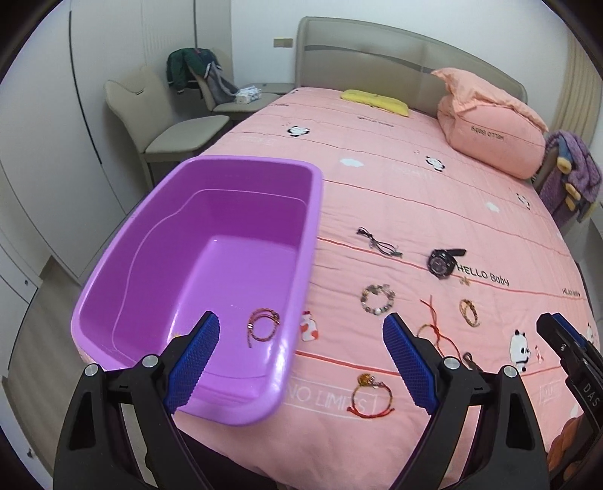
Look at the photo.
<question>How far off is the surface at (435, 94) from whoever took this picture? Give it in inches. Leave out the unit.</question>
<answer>46.6</answer>
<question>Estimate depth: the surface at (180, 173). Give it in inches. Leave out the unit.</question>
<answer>13.3</answer>
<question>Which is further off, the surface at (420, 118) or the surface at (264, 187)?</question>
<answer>surface at (420, 118)</answer>
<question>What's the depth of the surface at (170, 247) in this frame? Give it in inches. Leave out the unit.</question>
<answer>13.7</answer>
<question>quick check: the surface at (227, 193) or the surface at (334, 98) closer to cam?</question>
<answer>surface at (227, 193)</answer>
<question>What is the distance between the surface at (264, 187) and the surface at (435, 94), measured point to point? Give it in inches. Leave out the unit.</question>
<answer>66.2</answer>
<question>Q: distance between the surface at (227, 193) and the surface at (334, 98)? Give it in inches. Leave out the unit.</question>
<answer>52.1</answer>
